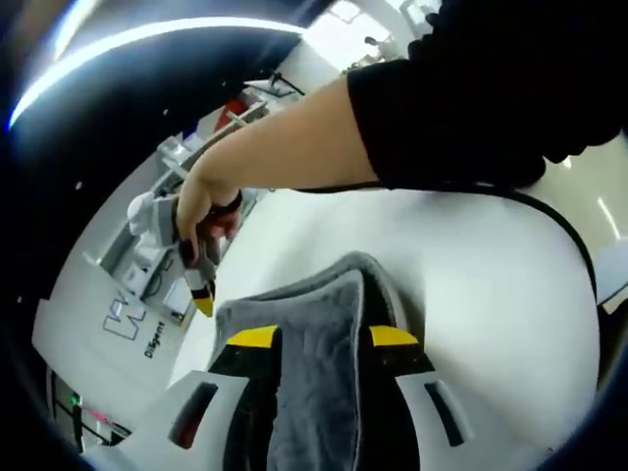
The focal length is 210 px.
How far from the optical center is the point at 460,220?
122 mm

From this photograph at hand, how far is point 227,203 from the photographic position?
9.39 inches

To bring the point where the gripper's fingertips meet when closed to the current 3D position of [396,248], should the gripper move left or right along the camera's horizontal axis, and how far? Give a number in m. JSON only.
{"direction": "right", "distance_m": 0.067}

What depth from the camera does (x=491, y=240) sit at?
0.308 feet

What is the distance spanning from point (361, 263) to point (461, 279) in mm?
67

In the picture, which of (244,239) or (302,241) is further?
(244,239)

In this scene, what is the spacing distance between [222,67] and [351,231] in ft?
13.444

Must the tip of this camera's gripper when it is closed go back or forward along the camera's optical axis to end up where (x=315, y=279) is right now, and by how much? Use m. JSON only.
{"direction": "forward", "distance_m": 0.057}

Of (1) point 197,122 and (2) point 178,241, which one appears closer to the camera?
(2) point 178,241

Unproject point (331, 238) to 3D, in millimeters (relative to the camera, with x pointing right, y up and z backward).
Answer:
(17, -6, -256)

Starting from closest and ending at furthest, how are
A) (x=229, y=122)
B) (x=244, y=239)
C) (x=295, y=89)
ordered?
(x=244, y=239) → (x=295, y=89) → (x=229, y=122)

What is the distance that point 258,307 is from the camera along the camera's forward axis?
22.6 centimetres

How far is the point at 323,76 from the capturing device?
4.152 m

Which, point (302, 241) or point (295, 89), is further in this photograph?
point (295, 89)

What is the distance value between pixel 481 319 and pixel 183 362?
0.866 m

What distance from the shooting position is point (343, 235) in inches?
9.30

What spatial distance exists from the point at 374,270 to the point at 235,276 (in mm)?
537

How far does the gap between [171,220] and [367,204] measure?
0.237 m

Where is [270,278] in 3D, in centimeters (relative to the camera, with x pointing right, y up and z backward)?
(-7.9, -7.3, -33.8)

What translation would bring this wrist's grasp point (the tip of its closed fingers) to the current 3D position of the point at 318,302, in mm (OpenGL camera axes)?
(3, -5, -40)

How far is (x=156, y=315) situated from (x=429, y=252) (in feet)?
7.181

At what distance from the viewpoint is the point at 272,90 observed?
1425 millimetres

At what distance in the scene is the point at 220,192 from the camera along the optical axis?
0.215 meters

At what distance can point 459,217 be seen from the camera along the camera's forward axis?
12.4cm

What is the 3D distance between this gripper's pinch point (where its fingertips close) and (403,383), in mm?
74

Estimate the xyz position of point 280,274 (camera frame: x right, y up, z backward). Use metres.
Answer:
(-0.057, -0.061, -0.315)

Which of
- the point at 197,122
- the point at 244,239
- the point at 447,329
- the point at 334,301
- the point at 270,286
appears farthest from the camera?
the point at 197,122
